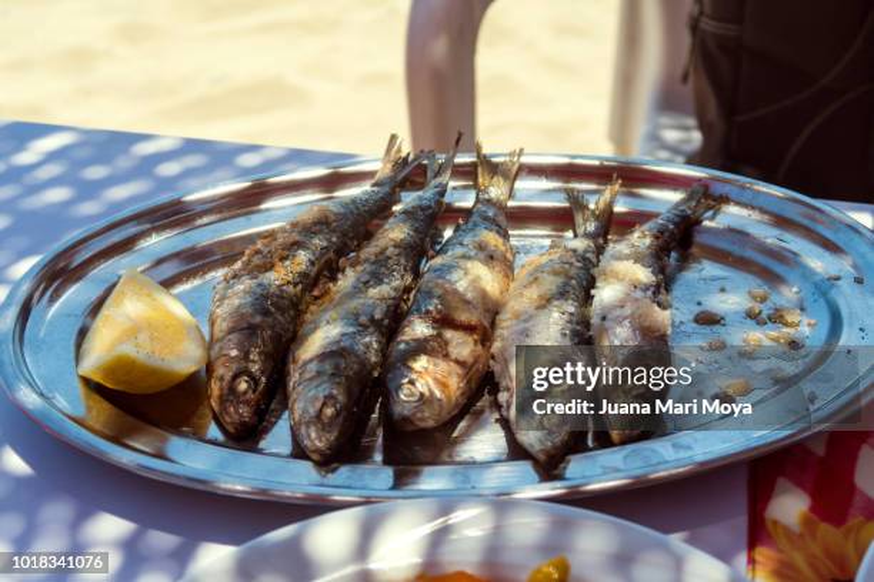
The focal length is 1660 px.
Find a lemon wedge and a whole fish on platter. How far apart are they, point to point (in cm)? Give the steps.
Lemon wedge: pixel (142, 338), depth: about 72.8 cm
Whole fish on platter: pixel (357, 325), depth: about 75.0 cm
Offset in the image plane: about 9.4 cm
Depth offset = 75.0 - 72.8 = 2.2 cm
Straight-line distance = sqrt(offset in the image plane^2 + depth offset^2) = sqrt(9.4^2 + 2.2^2) = 9.7 cm
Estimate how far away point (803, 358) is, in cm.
73.9
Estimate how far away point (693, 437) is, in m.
0.684
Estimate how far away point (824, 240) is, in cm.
83.6
